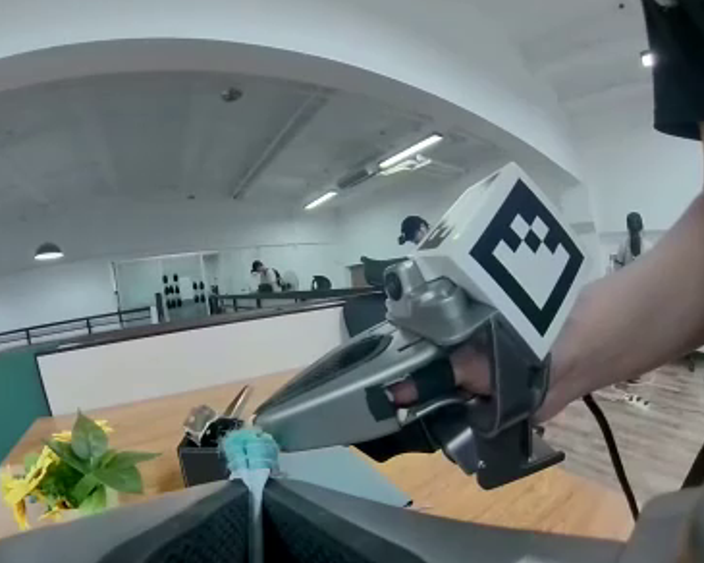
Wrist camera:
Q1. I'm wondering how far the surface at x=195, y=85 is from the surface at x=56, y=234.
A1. 3.79 metres

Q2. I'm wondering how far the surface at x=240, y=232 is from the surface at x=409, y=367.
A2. 5.84 metres

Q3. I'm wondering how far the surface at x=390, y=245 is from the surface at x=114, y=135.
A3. 5.00 metres

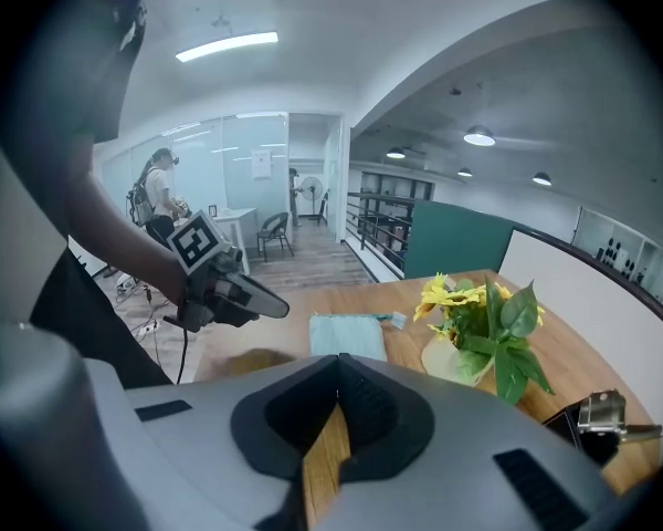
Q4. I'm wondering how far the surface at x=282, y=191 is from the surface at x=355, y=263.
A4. 1.66 metres

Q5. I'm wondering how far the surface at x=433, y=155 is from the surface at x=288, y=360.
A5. 5.83 metres

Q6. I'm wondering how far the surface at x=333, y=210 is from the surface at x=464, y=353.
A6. 3.45 metres

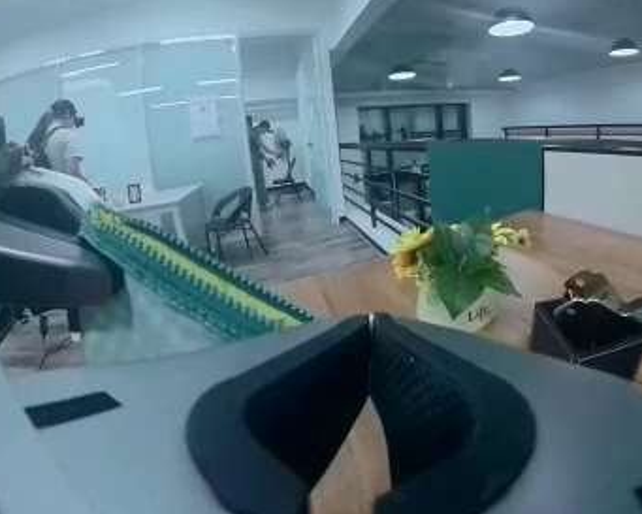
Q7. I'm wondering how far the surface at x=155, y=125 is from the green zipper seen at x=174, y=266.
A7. 3.23 metres

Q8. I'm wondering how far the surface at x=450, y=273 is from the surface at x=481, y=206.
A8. 0.90 metres

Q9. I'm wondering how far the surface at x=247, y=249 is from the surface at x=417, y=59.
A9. 4.14 metres

